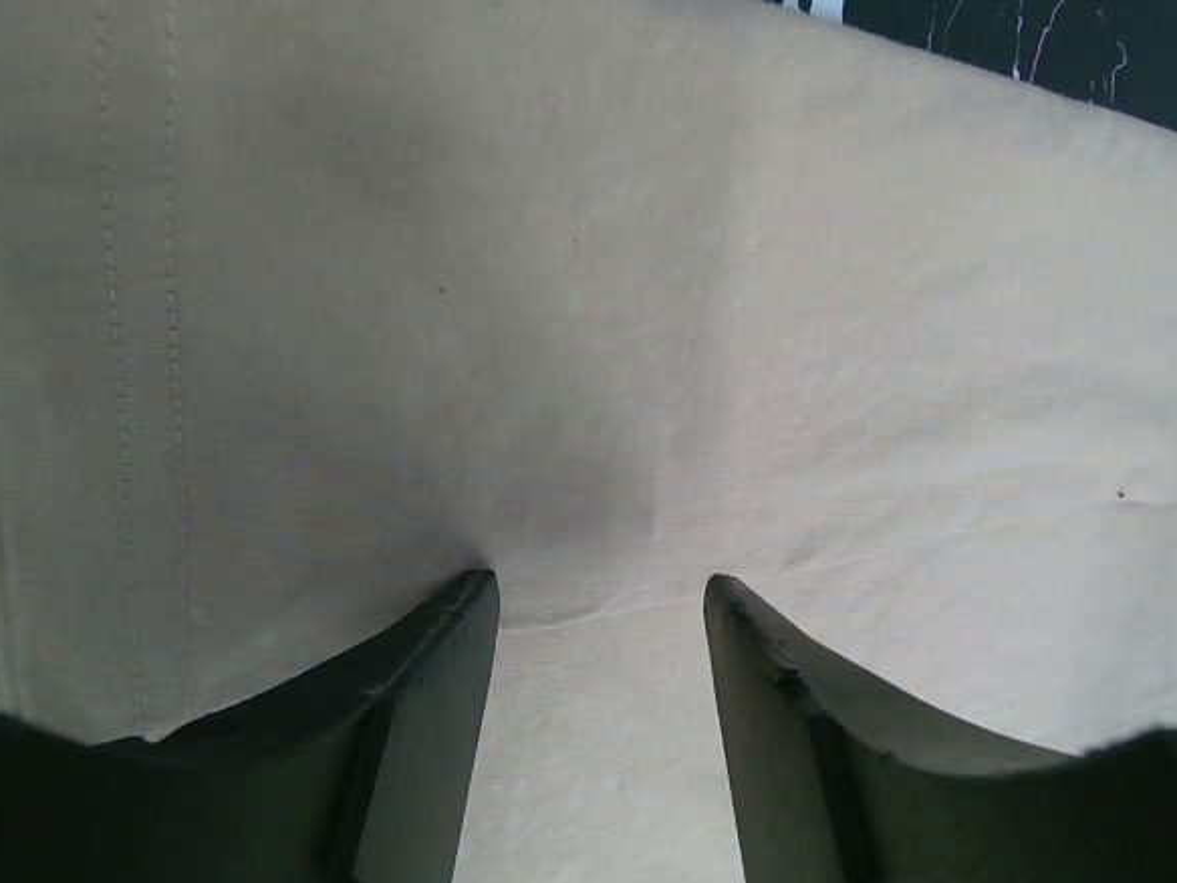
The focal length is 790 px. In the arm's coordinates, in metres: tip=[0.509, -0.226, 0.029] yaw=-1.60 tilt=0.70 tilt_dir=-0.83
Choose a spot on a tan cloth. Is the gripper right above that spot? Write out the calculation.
Tan cloth: pixel (621, 301)
Going straight down, the gripper lands at: (557, 562)
Error right in the picture ≈ 0.013 m
Error up in the picture ≈ 0.052 m
Picture right, in the arm's axes = (cos(yaw), sin(yaw)) = (cos(-1.60), sin(-1.60)) = (-0.029, -1.000)
Picture up, in the arm's axes = (-sin(yaw), cos(yaw)) = (1.000, -0.029)
Move = error right · picture right + error up · picture up = 0.013 · (-0.029, -1.000) + 0.052 · (1.000, -0.029) = (0.052, -0.015) m
Target = tip + move = (0.509, -0.226) + (0.052, -0.015) = (0.561, -0.241) m
Length of the move = √(0.052² + (-0.015)²) = 0.054 m
Lined up (within 0.02 m)? 0.054 ≥ 0.02, so no
